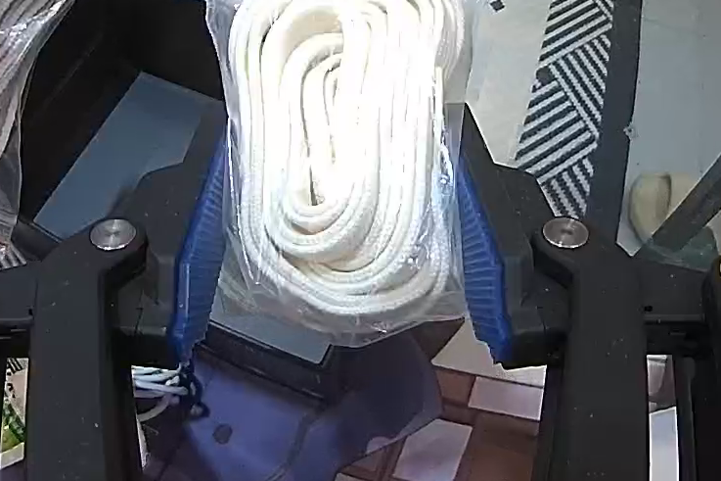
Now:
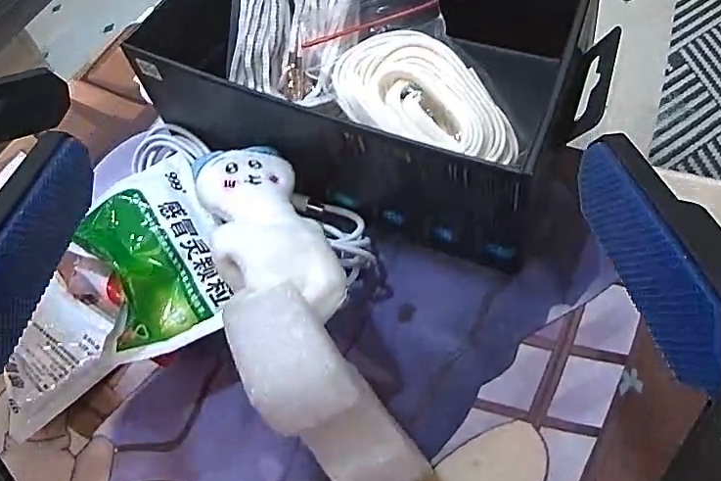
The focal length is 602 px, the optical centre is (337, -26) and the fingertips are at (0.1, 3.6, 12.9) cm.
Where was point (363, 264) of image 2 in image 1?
[177, 396]
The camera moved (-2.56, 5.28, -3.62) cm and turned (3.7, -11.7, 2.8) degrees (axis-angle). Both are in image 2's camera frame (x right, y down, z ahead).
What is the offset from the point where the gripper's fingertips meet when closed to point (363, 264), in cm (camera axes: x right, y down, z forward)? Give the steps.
Match in image 1: (177, 396)
Lens distortion: too large to triangulate
Estimated depth ~ 20.0 cm
Right of the camera ~ 0.9 cm
Down from the camera ~ 10.5 cm
From the fingertips = (right, down, depth) - fingertips = (0.9, 10.5, 20.0) - (0.1, 3.6, 12.9) = (0.8, 6.9, 7.1) cm
Would the fingertips close on that exact spot? no
